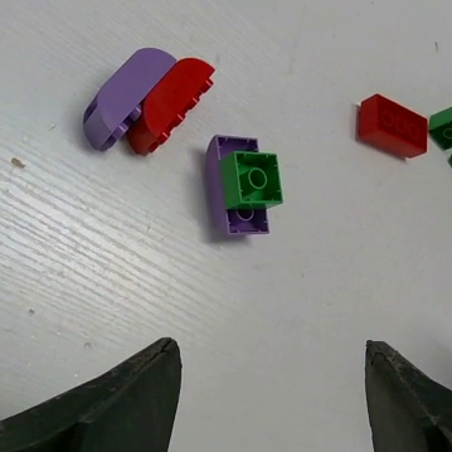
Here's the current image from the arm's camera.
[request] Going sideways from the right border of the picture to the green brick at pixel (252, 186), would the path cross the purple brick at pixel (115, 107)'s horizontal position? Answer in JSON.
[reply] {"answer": "no"}
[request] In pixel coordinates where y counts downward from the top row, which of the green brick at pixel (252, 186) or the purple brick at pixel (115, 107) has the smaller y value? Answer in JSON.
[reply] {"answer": "the purple brick"}
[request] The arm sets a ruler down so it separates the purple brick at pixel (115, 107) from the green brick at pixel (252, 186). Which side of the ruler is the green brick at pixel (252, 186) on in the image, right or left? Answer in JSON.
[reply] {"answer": "right"}
